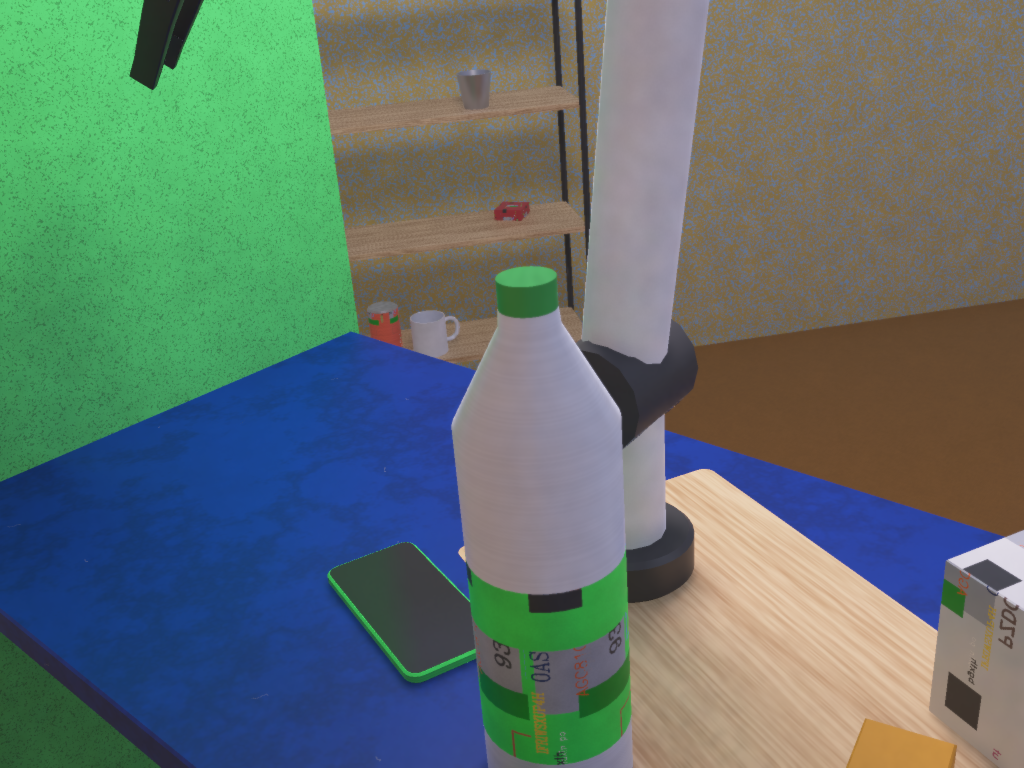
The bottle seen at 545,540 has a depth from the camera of 54.3 cm.
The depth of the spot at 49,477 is 104.2 cm.
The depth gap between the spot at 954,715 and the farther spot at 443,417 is 44.2 cm.
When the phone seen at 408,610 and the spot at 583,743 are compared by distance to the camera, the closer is the spot at 583,743.
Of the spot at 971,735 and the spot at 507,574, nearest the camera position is the spot at 507,574.
